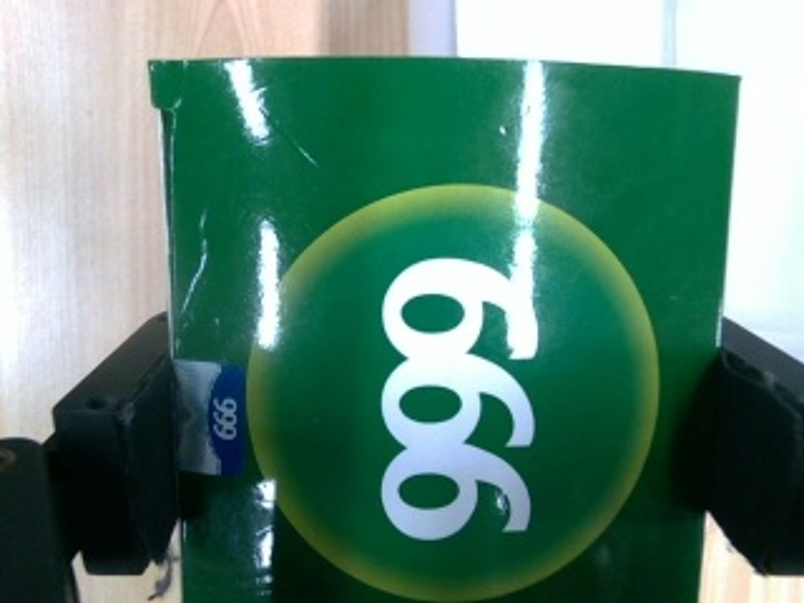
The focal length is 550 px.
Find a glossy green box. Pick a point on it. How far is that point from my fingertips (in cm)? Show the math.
Where the fingertips would meet: at (428, 343), depth ≈ 11.2 cm
Glossy green box: at (448, 217), depth ≈ 7.1 cm
Forward = object depth - fingertip depth = 7.1 - 11.2 = -4.1 cm
Right of the fingertips ≈ -0.1 cm
Down from the fingertips ≈ -1.9 cm
Total distance = √(forward² + right² + down²) = √((-4.1)² + (-0.1)² + (-1.9)²) = 4.5 cm
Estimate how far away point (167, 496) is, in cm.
7.7
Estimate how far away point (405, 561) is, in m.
0.078
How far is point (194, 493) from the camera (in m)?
0.079
